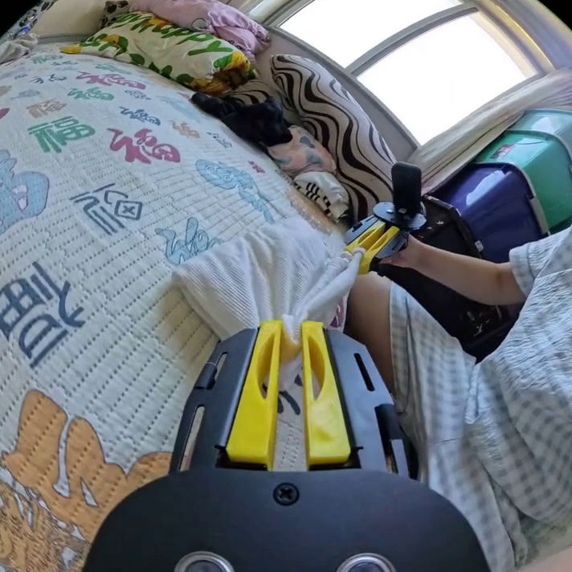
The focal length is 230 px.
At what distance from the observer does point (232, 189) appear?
0.34m

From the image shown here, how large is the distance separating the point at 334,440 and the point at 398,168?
0.34 metres

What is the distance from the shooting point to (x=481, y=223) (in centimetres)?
61.9

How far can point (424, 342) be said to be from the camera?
33.7 centimetres

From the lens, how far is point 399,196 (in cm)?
30.9

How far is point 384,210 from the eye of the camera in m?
0.33

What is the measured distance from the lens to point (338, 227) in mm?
653

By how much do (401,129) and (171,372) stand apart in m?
1.42

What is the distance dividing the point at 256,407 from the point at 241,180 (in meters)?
0.41

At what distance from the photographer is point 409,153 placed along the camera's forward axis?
1010mm

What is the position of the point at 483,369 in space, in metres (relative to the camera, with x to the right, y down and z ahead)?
(0.309, 0.119, 0.251)

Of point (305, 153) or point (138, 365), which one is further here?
point (305, 153)

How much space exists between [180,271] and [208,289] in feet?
0.09

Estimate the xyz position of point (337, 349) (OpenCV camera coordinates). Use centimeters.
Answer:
(2.3, 2.8, 9.5)

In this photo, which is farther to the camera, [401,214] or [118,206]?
[401,214]

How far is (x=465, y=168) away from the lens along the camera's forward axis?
0.78 meters

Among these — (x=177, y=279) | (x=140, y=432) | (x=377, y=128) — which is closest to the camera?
(x=140, y=432)

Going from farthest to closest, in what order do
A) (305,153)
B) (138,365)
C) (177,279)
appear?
1. (305,153)
2. (177,279)
3. (138,365)

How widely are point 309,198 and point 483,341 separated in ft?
2.77

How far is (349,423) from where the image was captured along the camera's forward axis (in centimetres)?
6.2

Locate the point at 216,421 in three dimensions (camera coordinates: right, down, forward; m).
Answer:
(-0.024, 0.044, 0.064)

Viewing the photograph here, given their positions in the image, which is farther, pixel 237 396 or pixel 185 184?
pixel 185 184
